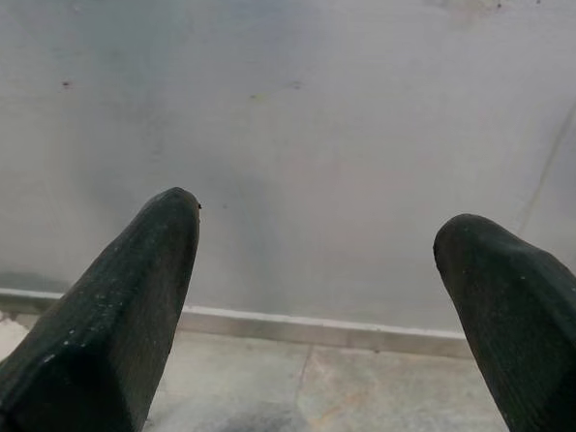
Operator: Could you check which is nearer to the camera, pixel (x=481, y=346) or pixel (x=354, y=423)?
Robot: pixel (x=481, y=346)
Operator: Tell me the distance between pixel (x=525, y=420) and pixel (x=236, y=411). (in mm) Digits only.
Robot: 908
Operator: Based on this photo, what's the distance between pixel (x=354, y=423) and pixel (x=480, y=218)? (in mm) Digits only.
Robot: 891
Operator: Say how far pixel (x=79, y=179) is from pixel (x=481, y=346). (in mm) Digits only.
Robot: 883
Operator: How far from the camera would you say pixel (x=480, y=218) is? (in mm) Digits only.
Robot: 94
